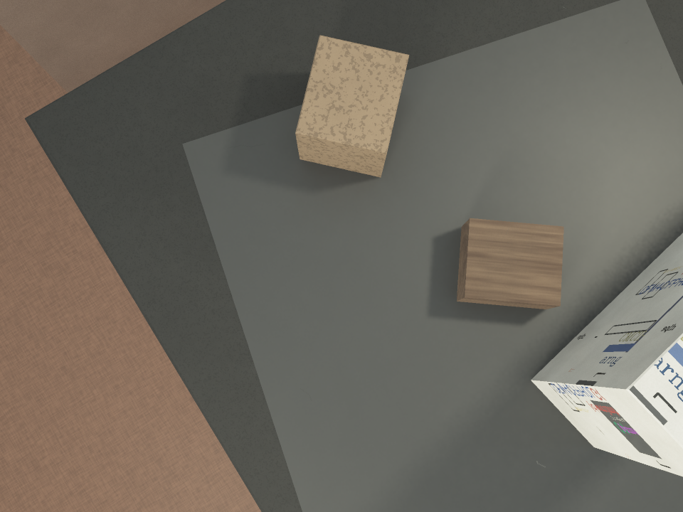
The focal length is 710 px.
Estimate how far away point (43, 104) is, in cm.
147.0
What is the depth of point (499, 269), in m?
0.47
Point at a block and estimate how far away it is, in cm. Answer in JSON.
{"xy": [510, 264], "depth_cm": 46.6}
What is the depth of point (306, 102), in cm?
44.9
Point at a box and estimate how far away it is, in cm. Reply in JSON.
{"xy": [350, 105], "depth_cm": 44.9}
